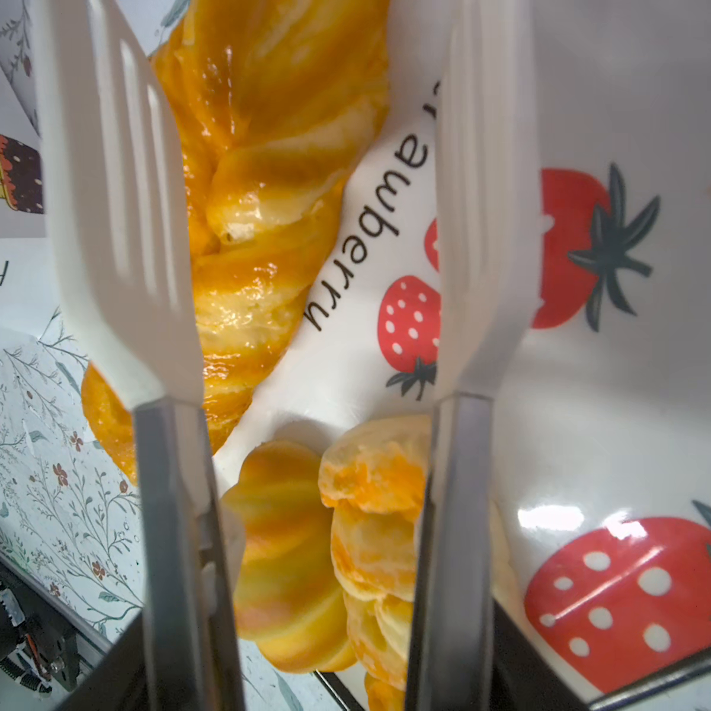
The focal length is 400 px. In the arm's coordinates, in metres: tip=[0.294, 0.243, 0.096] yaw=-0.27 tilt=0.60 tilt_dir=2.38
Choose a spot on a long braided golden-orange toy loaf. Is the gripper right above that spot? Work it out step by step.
Long braided golden-orange toy loaf: pixel (270, 70)
Going straight down, the gripper lands at: (377, 498)
Gap right in the image ~ -0.039 m
Gap up in the image ~ 0.121 m
Image right, in the arm's axes = (cos(yaw), sin(yaw)) = (cos(-0.27), sin(-0.27)) = (0.964, -0.267)
Image up, in the arm's axes = (-sin(yaw), cos(yaw)) = (0.267, 0.964)
Move = gap right * image right + gap up * image up = -0.039 * (0.964, -0.267) + 0.121 * (0.267, 0.964) = (-0.005, 0.127) m
Goal = tip + move = (0.294, 0.243) + (-0.005, 0.127) = (0.289, 0.370) m
Length of the move = sqrt((-0.005)**2 + 0.127**2) = 0.127 m
Lined up (within 0.02 m)? 0.127 >= 0.02, so no
